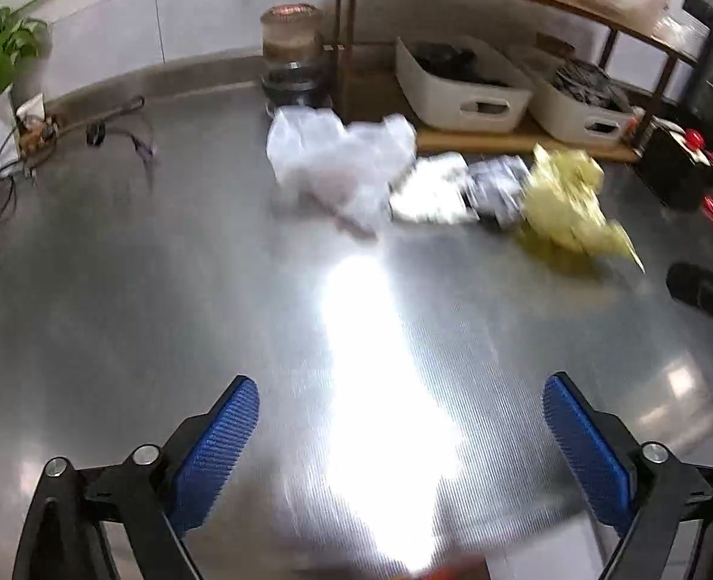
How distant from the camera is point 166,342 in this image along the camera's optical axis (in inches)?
8.92

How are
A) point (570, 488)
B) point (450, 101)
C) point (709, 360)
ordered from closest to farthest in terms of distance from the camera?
point (570, 488) → point (709, 360) → point (450, 101)

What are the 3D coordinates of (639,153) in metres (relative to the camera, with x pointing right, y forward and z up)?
(0.419, 0.400, 0.205)

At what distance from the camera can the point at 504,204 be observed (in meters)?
0.271

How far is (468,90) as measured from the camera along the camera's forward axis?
1.069 ft

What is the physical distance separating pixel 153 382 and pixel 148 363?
0.015 metres

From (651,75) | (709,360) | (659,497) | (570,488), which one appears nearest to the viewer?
(659,497)

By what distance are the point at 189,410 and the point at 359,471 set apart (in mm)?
108

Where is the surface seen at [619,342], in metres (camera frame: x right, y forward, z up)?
(0.204, 0.232, -0.044)

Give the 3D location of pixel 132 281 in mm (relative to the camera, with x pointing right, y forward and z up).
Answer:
(-181, 255, 5)

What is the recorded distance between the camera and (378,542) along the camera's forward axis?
0.162 metres

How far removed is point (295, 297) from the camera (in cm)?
25.1

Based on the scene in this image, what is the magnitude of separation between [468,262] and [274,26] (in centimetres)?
35.6

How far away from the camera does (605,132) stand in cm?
36.6

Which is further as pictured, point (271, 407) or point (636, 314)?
point (636, 314)

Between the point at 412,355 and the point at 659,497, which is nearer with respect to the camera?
the point at 659,497

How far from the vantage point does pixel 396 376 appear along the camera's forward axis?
220mm

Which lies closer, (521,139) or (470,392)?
(470,392)

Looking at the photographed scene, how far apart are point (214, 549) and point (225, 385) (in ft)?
0.333

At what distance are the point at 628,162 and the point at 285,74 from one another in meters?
0.474

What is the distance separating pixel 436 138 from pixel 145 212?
308mm

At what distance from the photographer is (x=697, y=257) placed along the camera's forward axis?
11.53 inches

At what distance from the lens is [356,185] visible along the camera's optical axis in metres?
0.267
